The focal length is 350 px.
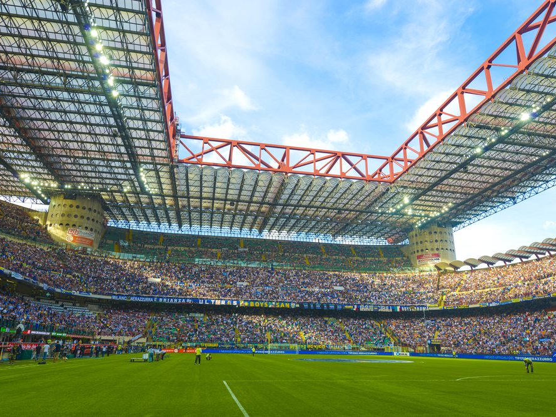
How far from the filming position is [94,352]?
3588 cm

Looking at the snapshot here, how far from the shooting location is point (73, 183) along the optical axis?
5152 cm

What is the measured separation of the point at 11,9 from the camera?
24.9 metres

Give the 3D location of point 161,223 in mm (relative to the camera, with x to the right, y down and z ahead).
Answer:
(-22598, 2929, 69025)

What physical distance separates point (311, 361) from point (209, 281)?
104 ft

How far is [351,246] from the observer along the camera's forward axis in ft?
256

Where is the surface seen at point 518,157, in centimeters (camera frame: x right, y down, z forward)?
(2865, -611, 4158)

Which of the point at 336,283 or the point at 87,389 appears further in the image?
the point at 336,283

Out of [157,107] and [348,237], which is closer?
[157,107]

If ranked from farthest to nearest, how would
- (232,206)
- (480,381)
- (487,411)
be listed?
(232,206)
(480,381)
(487,411)

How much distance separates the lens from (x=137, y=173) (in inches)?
1788

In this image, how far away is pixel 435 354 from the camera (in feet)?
163

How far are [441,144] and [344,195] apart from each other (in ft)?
53.4

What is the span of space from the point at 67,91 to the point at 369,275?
56201 mm

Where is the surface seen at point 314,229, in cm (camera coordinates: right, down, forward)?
(723, 410, 6989)

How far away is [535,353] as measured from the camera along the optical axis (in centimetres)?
4077

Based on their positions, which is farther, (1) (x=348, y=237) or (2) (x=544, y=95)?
(1) (x=348, y=237)

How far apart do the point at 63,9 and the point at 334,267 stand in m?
57.9

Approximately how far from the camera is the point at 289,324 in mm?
55944

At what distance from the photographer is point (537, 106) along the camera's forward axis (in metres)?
32.5

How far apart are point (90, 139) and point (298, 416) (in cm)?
3966

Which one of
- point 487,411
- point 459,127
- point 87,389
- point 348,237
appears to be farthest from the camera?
point 348,237

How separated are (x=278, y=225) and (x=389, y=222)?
2066cm
